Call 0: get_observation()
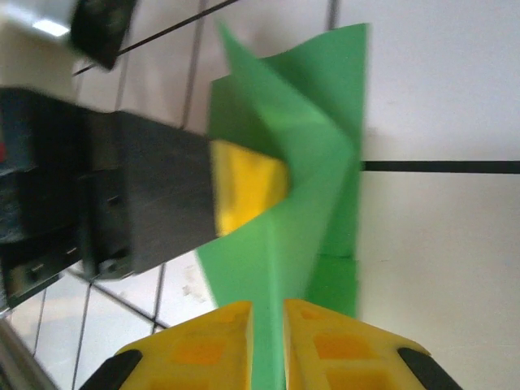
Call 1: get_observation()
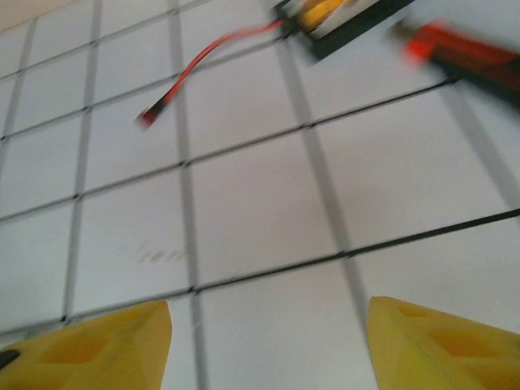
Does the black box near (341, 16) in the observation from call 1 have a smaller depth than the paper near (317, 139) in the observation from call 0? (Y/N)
N
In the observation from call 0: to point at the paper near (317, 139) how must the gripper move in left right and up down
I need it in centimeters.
right by 2.2 cm, then up by 3.4 cm
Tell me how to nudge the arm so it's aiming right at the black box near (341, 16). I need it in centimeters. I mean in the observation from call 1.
right by 6.2 cm, then up by 8.9 cm
